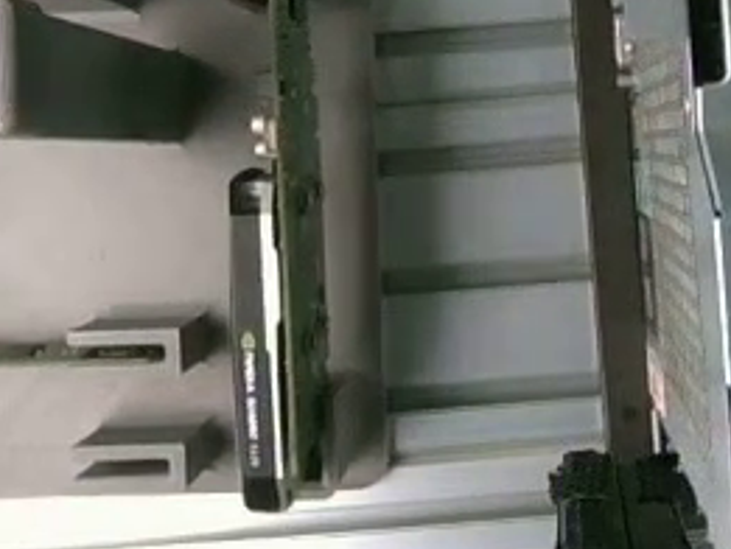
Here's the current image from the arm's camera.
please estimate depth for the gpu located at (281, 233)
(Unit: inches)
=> 11.7 inches.
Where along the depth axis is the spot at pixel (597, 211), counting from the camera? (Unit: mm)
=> 348 millimeters.
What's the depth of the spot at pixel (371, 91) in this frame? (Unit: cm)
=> 36.6 centimeters.
